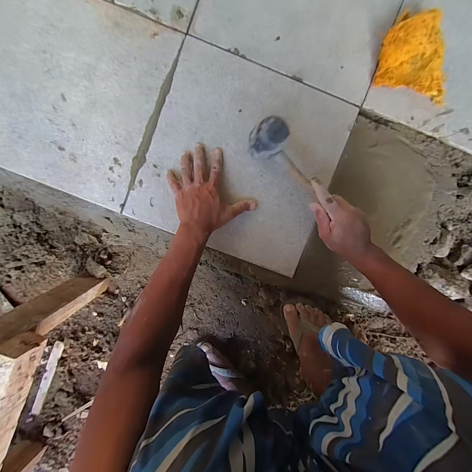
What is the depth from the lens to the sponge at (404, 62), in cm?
45.1
